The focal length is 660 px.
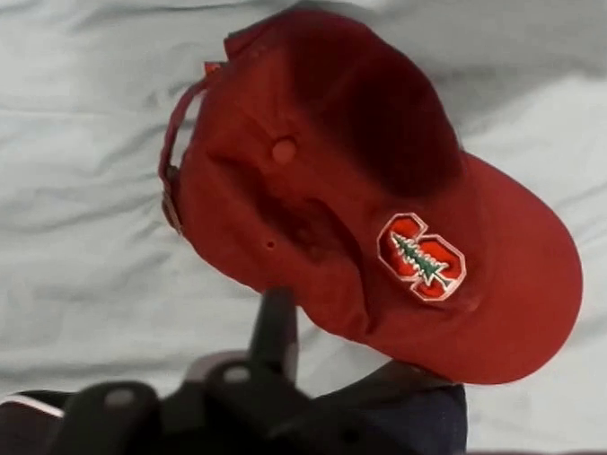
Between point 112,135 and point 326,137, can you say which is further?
point 112,135

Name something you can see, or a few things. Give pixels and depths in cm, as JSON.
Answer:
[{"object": "maroon cap", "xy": [334, 194], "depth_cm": 38.3}]

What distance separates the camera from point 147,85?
396mm

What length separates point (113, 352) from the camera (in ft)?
1.459

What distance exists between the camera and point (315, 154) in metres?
0.368

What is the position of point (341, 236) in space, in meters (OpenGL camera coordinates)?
(0.022, -0.005, -0.380)

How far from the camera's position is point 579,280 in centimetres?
39.4

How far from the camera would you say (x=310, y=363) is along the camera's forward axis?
0.435 metres

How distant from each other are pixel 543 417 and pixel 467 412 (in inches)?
2.10

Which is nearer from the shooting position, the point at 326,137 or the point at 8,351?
the point at 326,137

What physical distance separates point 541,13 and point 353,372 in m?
0.251

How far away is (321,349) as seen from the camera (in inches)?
17.01

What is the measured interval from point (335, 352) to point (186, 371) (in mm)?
101

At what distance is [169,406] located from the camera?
11.6cm

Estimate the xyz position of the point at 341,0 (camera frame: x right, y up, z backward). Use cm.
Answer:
(2.2, 12.8, -37.6)

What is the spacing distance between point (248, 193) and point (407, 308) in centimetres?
11.7

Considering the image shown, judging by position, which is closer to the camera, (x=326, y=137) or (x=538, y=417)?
(x=326, y=137)

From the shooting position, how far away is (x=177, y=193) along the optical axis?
37.3 centimetres
